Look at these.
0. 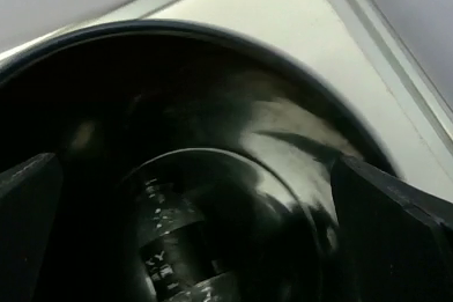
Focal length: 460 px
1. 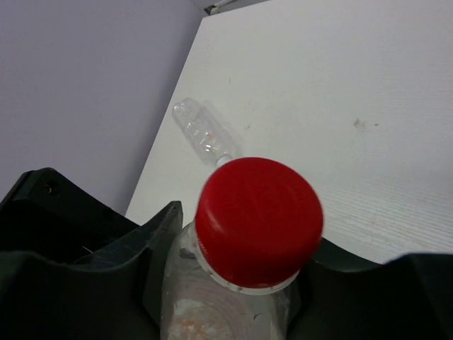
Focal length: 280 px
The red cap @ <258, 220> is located 77 millimeters from the end effector's fingertips.
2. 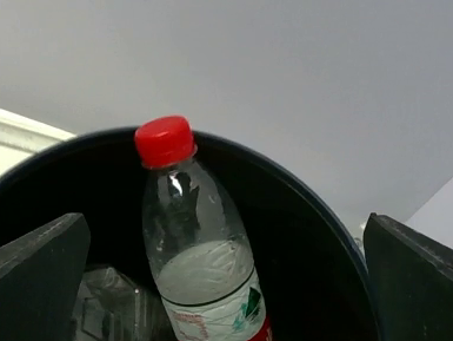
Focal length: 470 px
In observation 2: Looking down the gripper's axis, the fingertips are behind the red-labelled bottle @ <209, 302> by 29 millimeters.
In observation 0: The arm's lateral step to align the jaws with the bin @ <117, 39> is 37 millimeters to the left.
